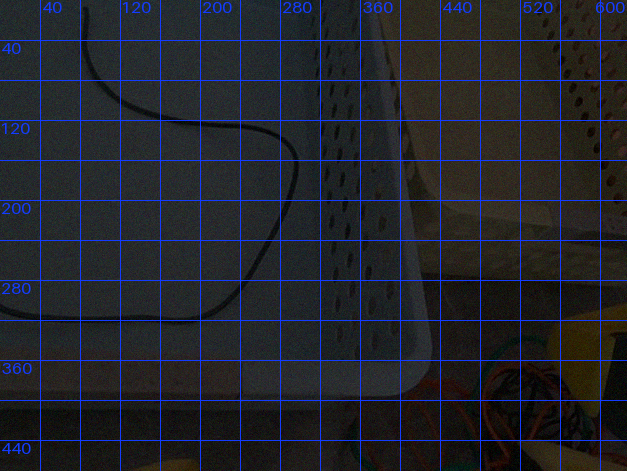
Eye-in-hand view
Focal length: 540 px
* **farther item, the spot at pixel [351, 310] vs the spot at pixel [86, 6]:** The spot at pixel [86, 6]
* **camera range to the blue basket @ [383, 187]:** 223 mm
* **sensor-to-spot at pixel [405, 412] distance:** 254 mm
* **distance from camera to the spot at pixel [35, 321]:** 222 mm
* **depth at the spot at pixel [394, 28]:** 407 mm
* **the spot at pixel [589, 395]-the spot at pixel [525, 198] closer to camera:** The spot at pixel [589, 395]
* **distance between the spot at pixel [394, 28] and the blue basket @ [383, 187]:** 229 mm
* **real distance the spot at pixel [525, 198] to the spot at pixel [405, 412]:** 182 mm
